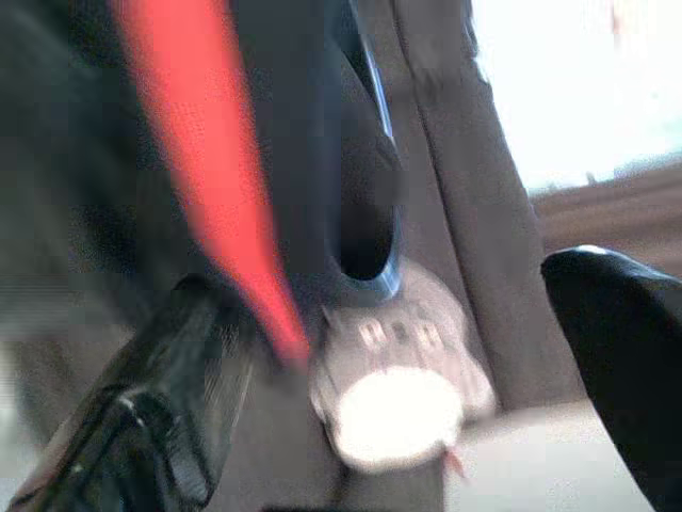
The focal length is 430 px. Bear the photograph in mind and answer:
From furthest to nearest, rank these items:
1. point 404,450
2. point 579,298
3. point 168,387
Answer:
point 404,450 → point 579,298 → point 168,387

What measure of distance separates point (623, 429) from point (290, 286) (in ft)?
0.21

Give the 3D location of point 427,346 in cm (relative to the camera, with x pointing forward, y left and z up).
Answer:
(76.1, -15.2, -16.6)

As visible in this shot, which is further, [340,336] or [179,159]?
[340,336]

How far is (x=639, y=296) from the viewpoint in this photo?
0.237ft

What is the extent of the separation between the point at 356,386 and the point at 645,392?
66.7cm

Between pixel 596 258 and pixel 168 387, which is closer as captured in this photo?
pixel 168 387

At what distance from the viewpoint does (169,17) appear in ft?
0.21

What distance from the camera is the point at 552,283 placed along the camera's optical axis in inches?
3.79

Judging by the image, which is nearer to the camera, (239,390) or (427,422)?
(239,390)

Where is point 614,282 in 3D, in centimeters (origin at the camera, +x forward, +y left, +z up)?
(7.8, -5.0, -0.5)

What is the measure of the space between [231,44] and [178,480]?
0.07 m

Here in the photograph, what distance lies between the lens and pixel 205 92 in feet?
0.22

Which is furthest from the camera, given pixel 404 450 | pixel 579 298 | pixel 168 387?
pixel 404 450

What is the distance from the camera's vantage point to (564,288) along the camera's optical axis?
9.2 centimetres

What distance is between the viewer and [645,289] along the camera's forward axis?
0.07m

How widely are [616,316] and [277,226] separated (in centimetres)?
6.4

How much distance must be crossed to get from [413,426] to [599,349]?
2.347 ft

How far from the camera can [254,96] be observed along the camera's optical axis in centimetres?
7.3

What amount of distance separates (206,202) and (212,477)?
45 mm

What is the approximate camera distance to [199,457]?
63 millimetres

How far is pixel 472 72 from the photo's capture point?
0.95 m

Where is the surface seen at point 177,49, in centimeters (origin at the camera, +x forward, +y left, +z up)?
(6.6, 2.6, 3.1)
